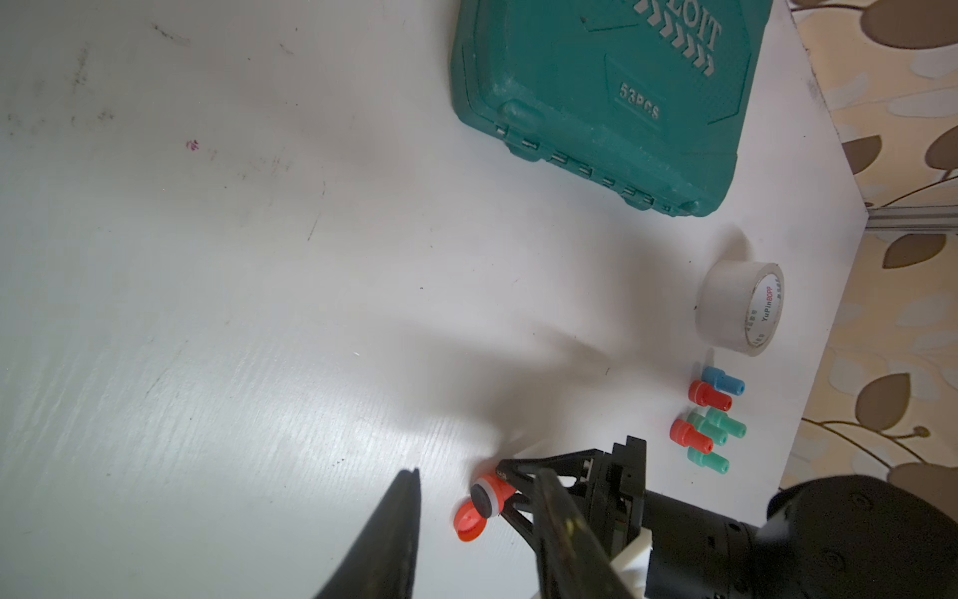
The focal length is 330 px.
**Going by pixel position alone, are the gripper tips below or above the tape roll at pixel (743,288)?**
The gripper tips appear below the tape roll at pixel (743,288) in the camera image.

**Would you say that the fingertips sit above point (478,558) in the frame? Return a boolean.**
True.

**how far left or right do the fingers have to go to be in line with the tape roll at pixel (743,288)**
Roughly 27.9 cm right for the tape roll at pixel (743,288).

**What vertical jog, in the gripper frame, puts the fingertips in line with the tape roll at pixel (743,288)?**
The up/down offset of the tape roll at pixel (743,288) from the tool axis, in the gripper frame, is 6.0 cm down.

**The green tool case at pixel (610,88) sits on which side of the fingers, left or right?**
For the green tool case at pixel (610,88), it's right.

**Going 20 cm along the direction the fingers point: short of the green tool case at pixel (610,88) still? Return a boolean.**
false

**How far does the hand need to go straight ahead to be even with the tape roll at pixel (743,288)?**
I'd say 25.4 cm.

